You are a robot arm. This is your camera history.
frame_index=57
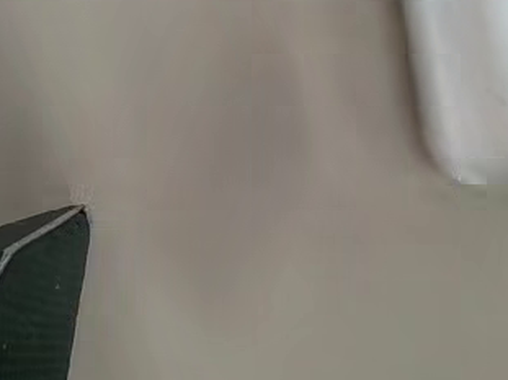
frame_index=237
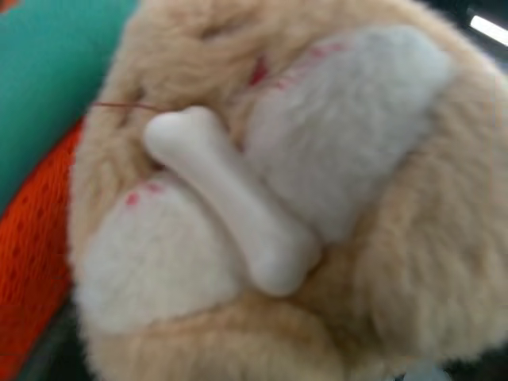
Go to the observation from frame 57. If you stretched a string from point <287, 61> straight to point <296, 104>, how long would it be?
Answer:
Roughly 1.0cm.
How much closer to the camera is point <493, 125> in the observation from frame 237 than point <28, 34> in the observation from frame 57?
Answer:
4.3cm.
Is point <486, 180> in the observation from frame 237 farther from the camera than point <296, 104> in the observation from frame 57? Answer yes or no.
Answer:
No.
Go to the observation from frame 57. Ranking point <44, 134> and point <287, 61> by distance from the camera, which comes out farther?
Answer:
Point <287, 61>.
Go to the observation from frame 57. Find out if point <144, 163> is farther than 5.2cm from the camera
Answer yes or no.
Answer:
Yes.
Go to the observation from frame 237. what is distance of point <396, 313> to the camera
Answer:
Roughly 8.0cm.
